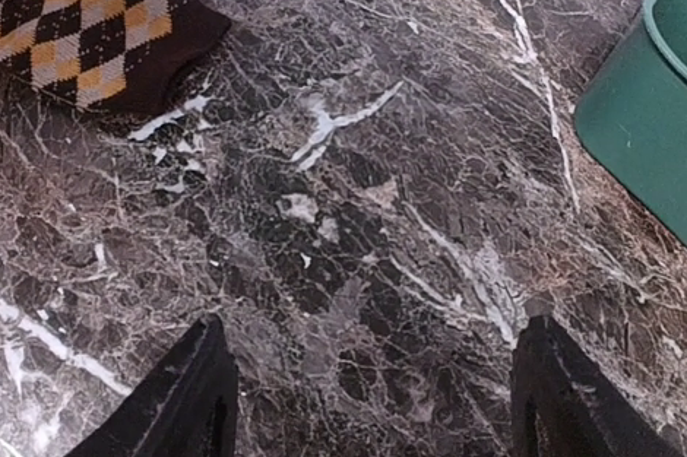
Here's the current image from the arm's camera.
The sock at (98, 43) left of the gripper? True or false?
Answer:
True.
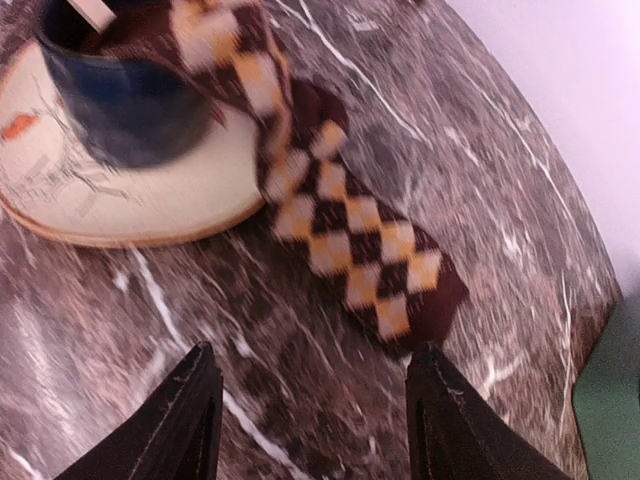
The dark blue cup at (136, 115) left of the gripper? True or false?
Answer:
True.
